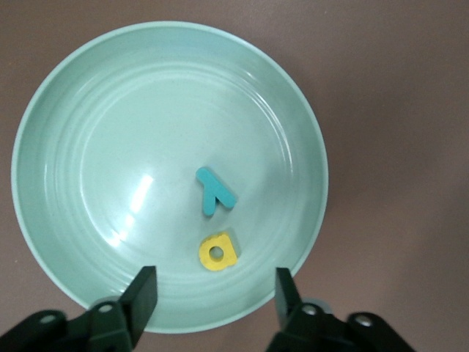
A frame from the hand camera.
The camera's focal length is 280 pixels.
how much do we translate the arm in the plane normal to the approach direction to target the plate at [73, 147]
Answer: About 9.8 centimetres to the left and 7.7 centimetres up.
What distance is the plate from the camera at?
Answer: Close to 18.8 centimetres.
